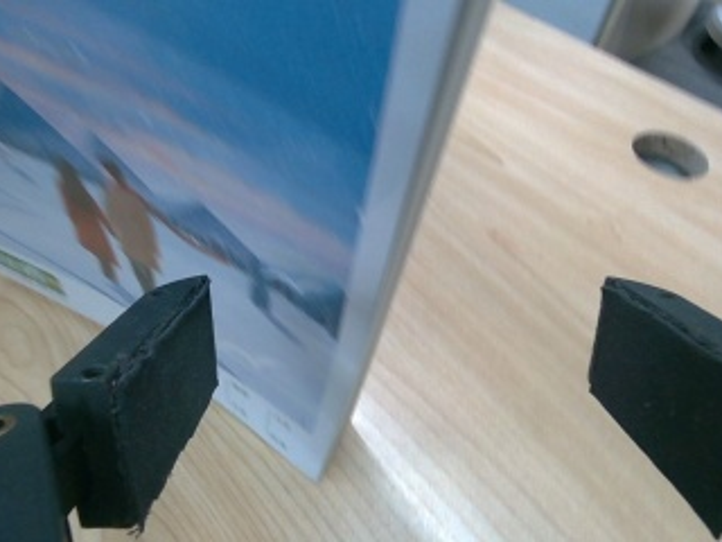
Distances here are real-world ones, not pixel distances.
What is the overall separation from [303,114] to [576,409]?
18.3 cm

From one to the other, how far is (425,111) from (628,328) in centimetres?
5.3

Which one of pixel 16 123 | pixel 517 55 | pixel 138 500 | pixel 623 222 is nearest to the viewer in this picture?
pixel 138 500

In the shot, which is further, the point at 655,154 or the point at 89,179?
the point at 655,154

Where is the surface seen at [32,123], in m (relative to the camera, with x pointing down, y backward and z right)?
(-0.043, -0.142, -0.096)

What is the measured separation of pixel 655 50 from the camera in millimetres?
1667

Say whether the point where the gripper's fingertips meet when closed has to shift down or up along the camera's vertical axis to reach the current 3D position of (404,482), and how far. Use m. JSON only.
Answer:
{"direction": "down", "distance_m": 0.076}

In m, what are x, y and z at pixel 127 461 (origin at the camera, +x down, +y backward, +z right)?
(0.026, -0.066, -0.032)

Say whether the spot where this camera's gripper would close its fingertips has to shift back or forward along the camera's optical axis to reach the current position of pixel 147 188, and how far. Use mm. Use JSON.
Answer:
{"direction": "forward", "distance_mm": 23}

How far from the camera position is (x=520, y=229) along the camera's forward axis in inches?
10.95

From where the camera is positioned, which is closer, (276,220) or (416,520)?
(276,220)

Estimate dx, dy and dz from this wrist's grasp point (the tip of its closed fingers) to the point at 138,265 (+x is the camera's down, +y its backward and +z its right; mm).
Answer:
(-8, -56, -85)

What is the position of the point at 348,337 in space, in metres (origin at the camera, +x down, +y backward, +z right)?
(0.018, -0.129, -0.003)

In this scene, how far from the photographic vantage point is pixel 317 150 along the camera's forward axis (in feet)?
0.316

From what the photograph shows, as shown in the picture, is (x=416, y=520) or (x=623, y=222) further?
(x=623, y=222)

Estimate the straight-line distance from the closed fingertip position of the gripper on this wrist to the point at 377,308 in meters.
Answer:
0.007

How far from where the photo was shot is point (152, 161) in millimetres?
126

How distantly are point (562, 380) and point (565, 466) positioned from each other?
3.9 cm

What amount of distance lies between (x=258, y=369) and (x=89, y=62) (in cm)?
10.2

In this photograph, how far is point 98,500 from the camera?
0.221 feet

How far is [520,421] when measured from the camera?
0.208 meters

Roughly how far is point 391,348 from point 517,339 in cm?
6.1

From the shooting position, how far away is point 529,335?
235 mm

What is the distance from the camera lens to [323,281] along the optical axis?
12.0 centimetres

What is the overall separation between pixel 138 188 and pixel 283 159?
58mm

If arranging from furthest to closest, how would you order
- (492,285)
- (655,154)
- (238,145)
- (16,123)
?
(655,154), (492,285), (16,123), (238,145)

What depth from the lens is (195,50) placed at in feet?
0.316
